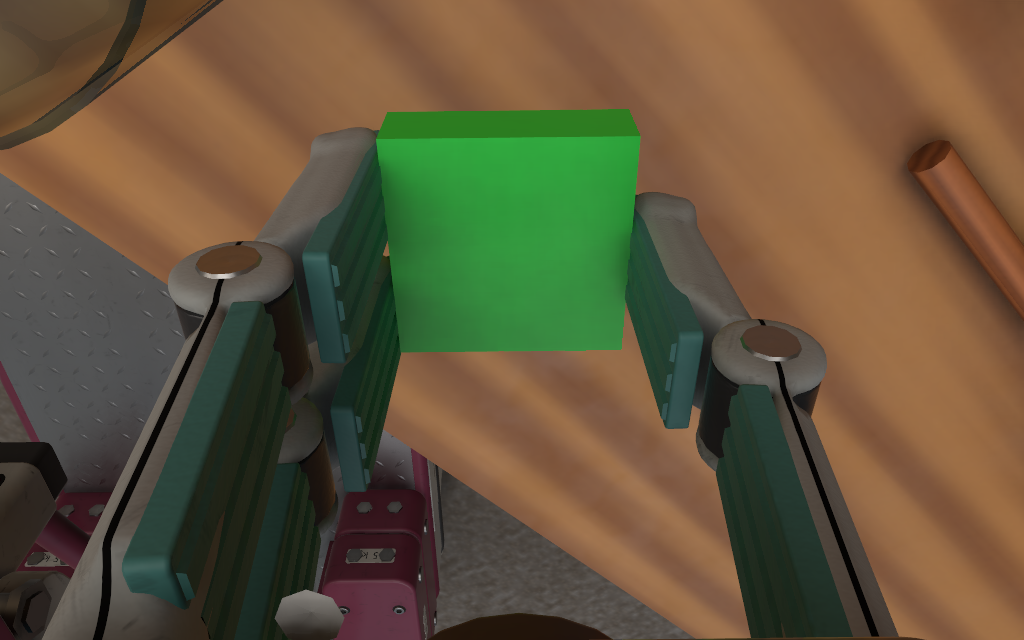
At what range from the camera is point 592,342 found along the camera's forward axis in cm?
14.7

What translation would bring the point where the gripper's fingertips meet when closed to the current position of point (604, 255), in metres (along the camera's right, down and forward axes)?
(0.017, -0.005, 0.003)

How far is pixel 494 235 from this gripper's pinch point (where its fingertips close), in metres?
0.009

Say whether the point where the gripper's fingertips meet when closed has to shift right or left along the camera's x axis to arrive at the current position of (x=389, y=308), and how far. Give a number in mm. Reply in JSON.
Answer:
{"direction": "left", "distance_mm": 22}

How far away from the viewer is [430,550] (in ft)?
3.641

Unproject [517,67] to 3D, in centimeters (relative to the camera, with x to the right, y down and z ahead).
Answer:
(0.2, -7.8, 22.9)

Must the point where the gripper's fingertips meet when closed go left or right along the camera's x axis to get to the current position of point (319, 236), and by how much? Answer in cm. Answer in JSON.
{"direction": "left", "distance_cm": 2.6}

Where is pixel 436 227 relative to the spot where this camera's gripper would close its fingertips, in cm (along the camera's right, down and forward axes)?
(-1.3, -1.0, 0.0)

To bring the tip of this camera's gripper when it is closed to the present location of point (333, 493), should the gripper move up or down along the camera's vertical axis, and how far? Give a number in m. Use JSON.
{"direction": "down", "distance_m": 0.034}

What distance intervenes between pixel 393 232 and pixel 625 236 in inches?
1.64

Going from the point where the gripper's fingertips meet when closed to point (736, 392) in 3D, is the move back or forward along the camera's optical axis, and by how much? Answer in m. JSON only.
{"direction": "back", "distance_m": 0.035}

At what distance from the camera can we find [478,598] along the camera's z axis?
62.35 inches

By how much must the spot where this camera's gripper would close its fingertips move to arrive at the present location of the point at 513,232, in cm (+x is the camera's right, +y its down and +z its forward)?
(0.1, -0.9, 0.0)

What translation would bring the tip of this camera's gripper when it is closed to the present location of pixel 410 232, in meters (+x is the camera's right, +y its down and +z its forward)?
(-0.018, -0.009, 0.000)

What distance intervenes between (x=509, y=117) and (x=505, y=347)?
1.74 inches

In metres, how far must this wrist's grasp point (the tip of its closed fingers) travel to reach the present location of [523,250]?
0.007

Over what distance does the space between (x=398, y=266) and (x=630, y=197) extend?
0.044 meters

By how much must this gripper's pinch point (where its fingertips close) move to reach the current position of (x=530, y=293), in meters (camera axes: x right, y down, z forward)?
(0.004, 0.002, 0.008)

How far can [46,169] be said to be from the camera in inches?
9.71

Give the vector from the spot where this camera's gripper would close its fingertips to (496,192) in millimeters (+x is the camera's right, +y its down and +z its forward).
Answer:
(-2, -15, -4)
